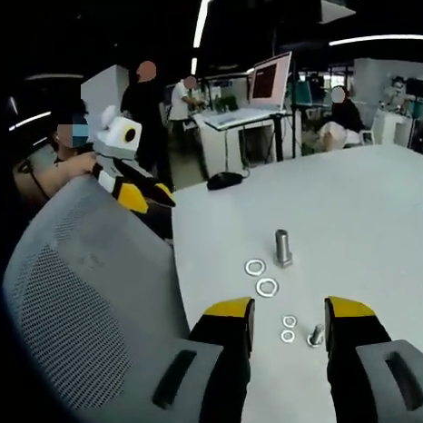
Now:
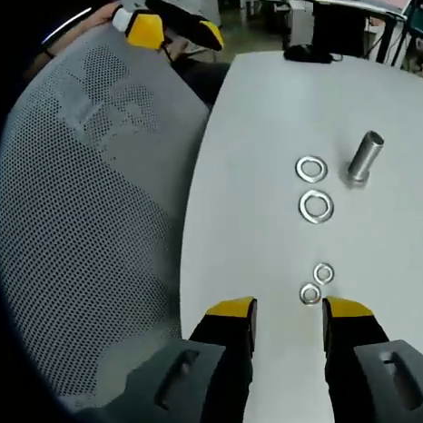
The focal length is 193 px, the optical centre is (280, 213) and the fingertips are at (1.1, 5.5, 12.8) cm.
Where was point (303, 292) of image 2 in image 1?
[283, 336]
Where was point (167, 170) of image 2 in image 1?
[158, 296]
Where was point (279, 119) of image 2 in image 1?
[221, 241]
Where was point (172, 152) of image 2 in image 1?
[158, 283]
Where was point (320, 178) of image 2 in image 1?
[263, 270]
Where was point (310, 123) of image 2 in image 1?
[243, 237]
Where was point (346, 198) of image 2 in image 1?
[284, 275]
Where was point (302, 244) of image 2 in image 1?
[269, 311]
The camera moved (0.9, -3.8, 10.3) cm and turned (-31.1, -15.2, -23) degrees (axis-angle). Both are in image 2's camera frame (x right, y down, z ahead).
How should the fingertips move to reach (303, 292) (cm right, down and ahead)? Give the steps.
Same point in image 1: (283, 336)
Lens distortion: too large to triangulate
Estimated depth ≈ 15.9 cm
Right of the camera ≈ 2.0 cm
Down from the camera ≈ 6.9 cm
Offset = (right, down, depth) - fingertips = (2.0, 6.9, 15.9) - (1.1, 5.5, 12.8) = (0.9, 1.4, 3.1) cm
Is that point where the fingertips would close? no
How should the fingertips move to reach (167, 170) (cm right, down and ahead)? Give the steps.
Same point in image 1: (158, 296)
Lens distortion: too large to triangulate
Estimated depth ≈ 20.2 cm
Right of the camera ≈ -13.9 cm
Down from the camera ≈ -5.4 cm
Offset = (right, down, depth) - fingertips = (-13.9, -5.4, 20.2) - (1.1, 5.5, 12.8) = (-15.0, -10.9, 7.4) cm
Is that point where the fingertips would close? no
